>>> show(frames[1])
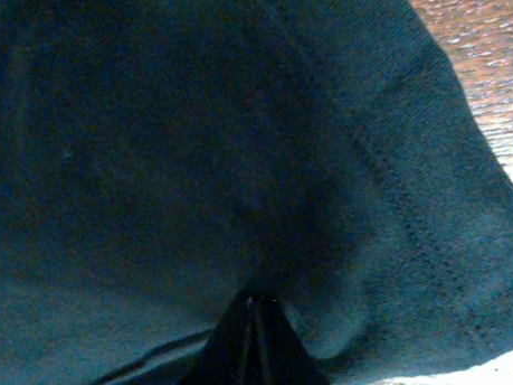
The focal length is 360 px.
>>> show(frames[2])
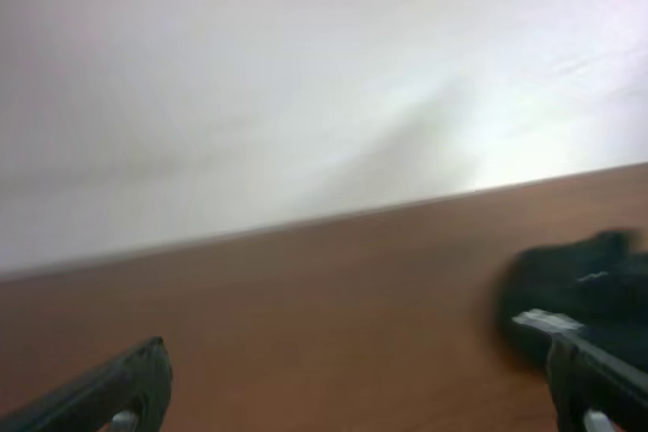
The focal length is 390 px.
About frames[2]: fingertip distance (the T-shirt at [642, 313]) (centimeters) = 40.6
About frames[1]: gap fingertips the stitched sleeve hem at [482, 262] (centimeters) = 5.6
